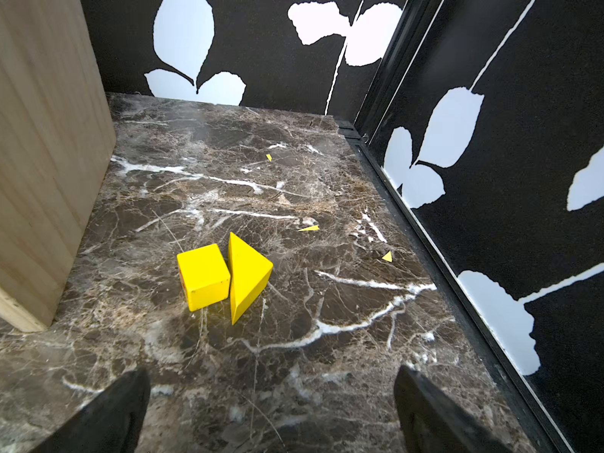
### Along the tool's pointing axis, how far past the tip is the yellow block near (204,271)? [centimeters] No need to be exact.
8 centimetres

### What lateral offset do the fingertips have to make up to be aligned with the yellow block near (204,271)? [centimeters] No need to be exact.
4 centimetres to the left

